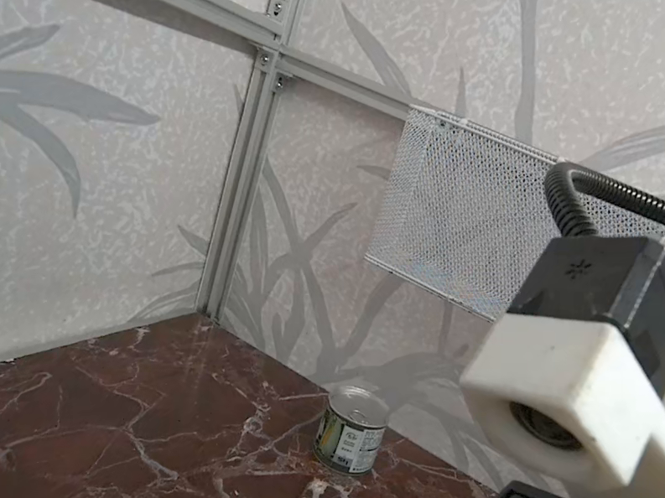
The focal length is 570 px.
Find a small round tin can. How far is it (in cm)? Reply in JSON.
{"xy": [355, 414], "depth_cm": 62.5}
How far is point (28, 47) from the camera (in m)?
0.526
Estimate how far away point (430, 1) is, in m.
0.729
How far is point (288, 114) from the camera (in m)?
0.817
